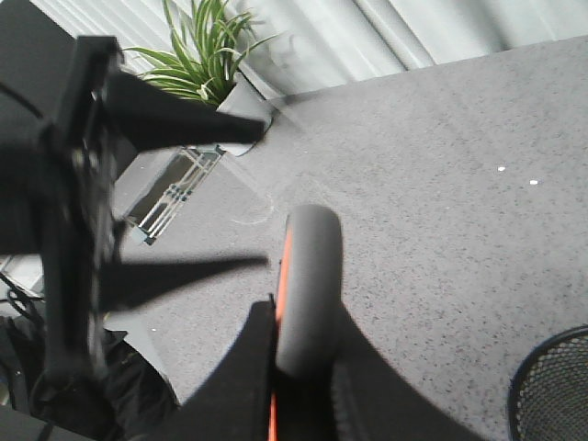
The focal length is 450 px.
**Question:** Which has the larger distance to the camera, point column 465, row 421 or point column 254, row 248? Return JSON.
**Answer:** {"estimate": "point column 254, row 248"}

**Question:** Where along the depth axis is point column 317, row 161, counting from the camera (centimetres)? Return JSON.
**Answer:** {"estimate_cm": 80}

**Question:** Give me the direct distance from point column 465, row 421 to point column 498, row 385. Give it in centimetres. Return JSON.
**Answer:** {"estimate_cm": 4}

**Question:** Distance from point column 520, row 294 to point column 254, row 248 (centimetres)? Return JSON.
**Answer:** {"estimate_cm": 47}

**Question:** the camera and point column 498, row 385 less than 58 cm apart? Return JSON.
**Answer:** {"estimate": true}

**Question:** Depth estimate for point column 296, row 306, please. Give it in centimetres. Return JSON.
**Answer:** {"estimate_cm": 8}

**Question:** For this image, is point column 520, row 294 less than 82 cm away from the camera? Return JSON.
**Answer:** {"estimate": true}

